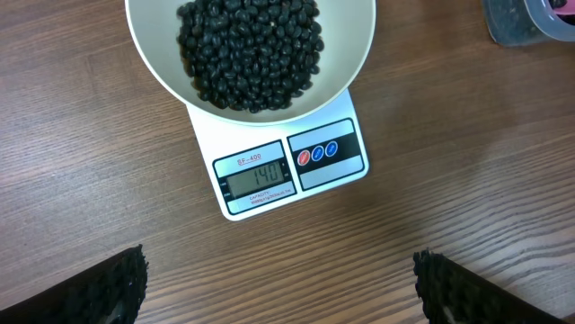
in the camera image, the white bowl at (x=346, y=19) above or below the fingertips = above
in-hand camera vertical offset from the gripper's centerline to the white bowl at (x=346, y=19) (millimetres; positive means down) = -73
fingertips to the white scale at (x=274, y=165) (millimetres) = 187
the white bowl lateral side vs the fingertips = right
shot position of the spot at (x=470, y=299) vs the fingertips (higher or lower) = lower
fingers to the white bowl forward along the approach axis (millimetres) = 193
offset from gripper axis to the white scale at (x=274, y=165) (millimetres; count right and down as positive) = (-13, 53)
